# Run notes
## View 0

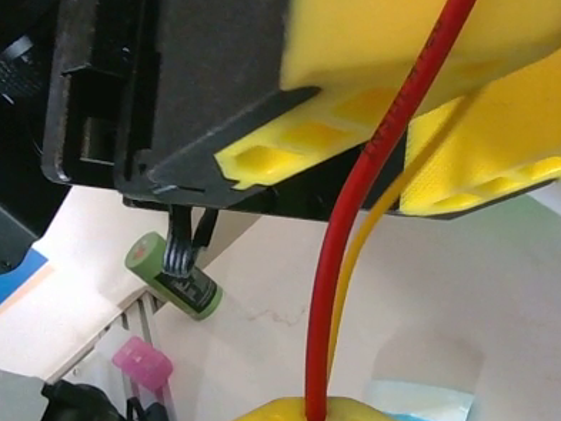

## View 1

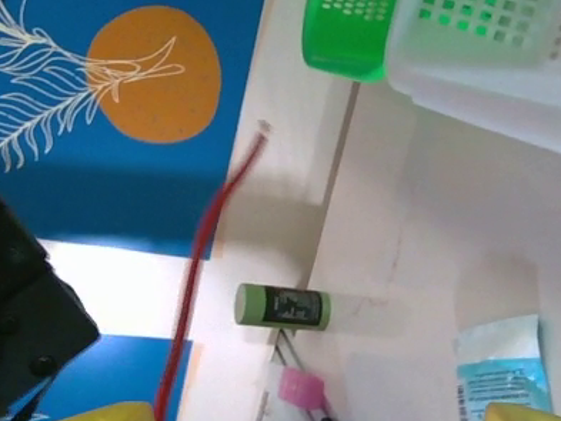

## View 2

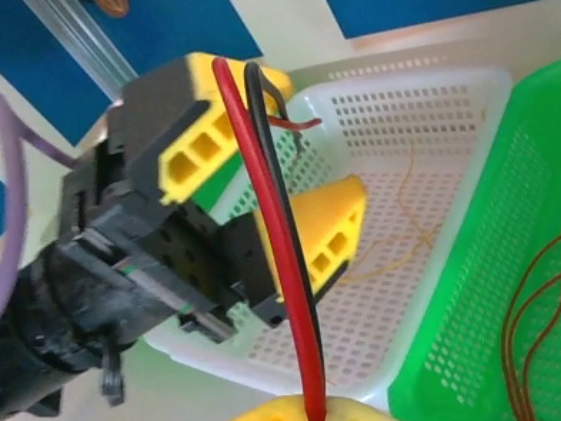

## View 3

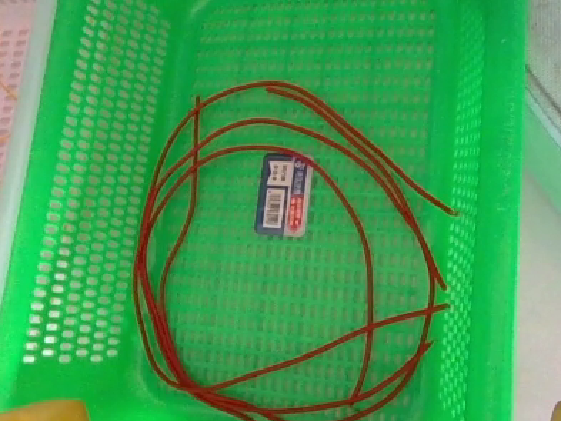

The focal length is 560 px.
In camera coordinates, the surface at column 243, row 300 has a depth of 36.3 centimeters.
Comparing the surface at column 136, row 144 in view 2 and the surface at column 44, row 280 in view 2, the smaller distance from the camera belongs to the surface at column 136, row 144 in view 2.
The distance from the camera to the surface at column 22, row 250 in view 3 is 30.7 centimeters.
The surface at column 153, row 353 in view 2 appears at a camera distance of 64.8 centimeters.
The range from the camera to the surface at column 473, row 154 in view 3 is 27.8 centimeters.
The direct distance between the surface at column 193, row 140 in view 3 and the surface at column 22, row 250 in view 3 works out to 13.8 centimeters.
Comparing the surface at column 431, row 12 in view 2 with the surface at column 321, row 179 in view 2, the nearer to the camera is the surface at column 431, row 12 in view 2.
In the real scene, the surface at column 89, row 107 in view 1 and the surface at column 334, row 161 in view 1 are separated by 32.2 centimeters, point to point.
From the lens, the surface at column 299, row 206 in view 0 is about 14.4 centimeters away.
